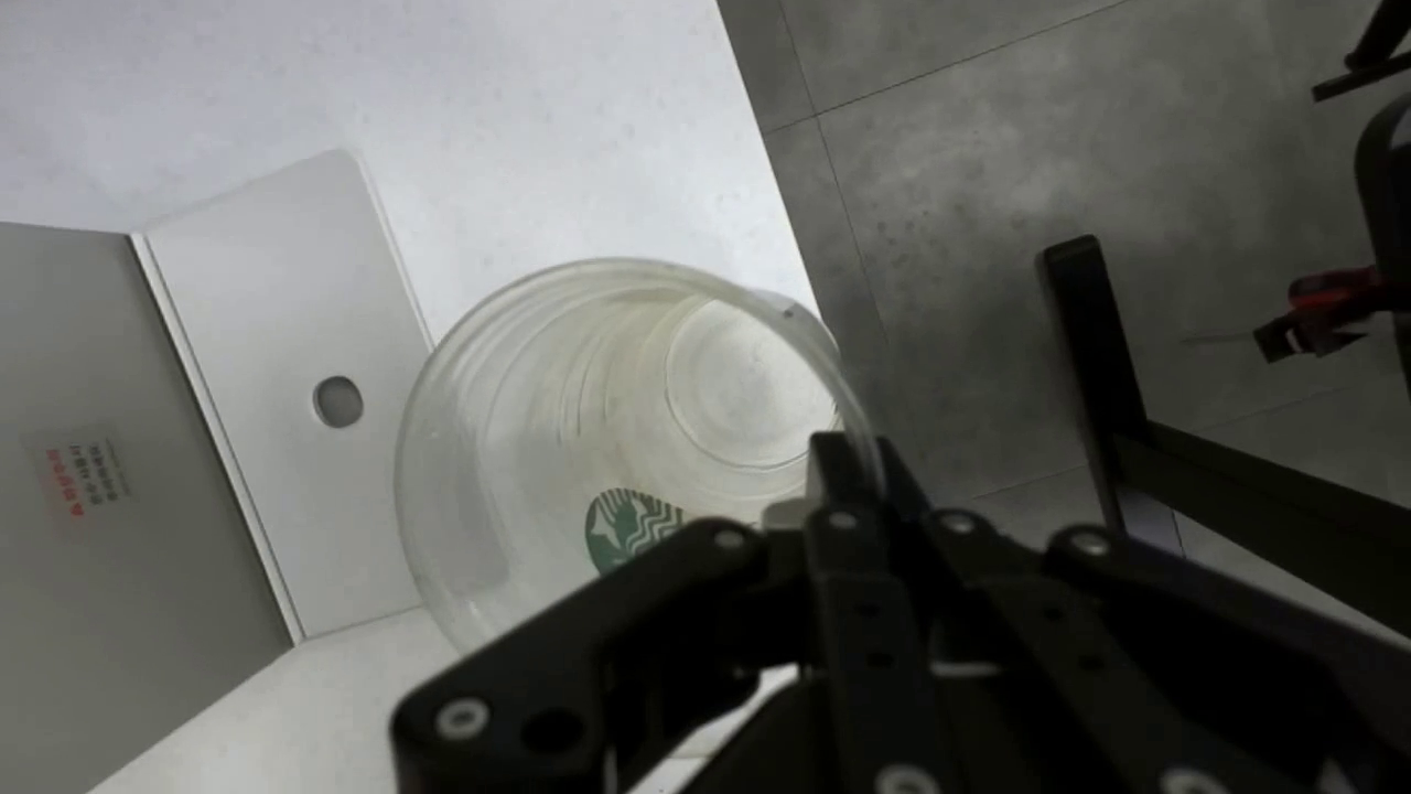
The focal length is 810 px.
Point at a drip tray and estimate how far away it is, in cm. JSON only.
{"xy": [264, 310], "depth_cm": 31.3}
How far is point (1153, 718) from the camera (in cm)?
7.8
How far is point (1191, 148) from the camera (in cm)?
110.6
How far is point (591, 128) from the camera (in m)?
0.32
